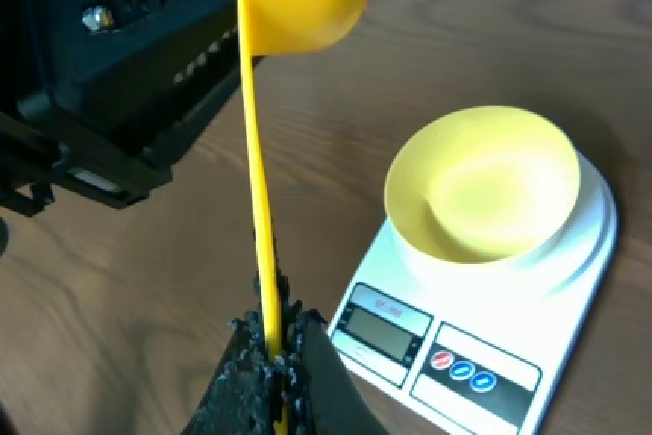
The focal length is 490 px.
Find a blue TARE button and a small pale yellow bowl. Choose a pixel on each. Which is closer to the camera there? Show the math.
Blue TARE button: at (463, 369), depth ≈ 31.9 cm
Small pale yellow bowl: at (484, 175), depth ≈ 35.7 cm
Comparison: 31.9 < 35.7
Closer: blue TARE button
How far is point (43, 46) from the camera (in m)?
0.117
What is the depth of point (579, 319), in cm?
29.8
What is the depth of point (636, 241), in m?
0.322
